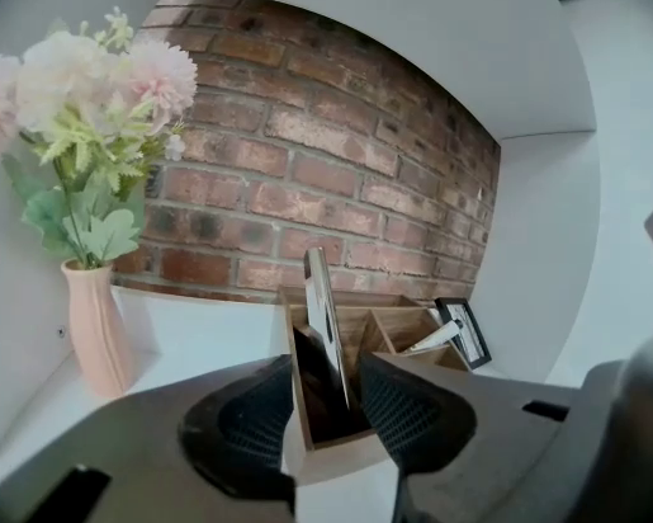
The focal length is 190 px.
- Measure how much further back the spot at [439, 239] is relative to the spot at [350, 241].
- 81 mm
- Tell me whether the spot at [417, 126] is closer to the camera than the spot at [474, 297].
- yes
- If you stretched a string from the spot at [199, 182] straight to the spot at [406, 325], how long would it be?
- 344 mm
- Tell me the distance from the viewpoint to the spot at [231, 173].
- 243 mm
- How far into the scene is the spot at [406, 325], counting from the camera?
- 231 mm
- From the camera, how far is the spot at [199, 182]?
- 231 mm
